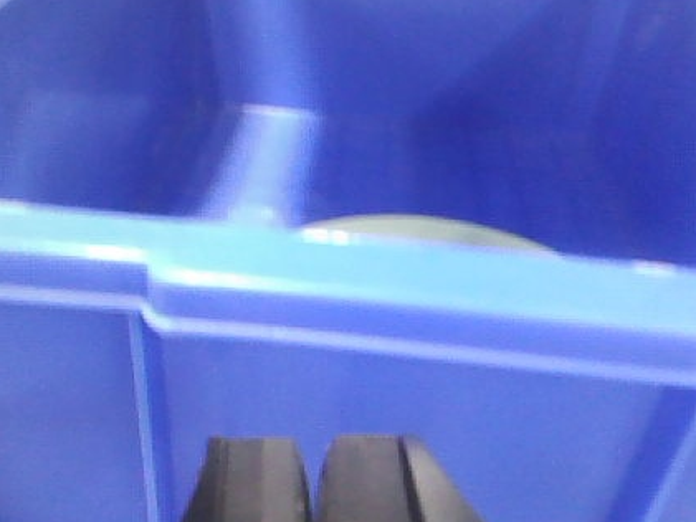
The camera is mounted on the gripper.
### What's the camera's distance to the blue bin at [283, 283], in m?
About 0.168 m.

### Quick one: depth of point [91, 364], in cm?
About 19.5 cm.

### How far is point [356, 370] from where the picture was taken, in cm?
About 17.8 cm.

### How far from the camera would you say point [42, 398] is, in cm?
About 20.8 cm.

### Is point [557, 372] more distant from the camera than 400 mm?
No.

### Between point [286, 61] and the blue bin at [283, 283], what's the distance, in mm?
About 457 mm.

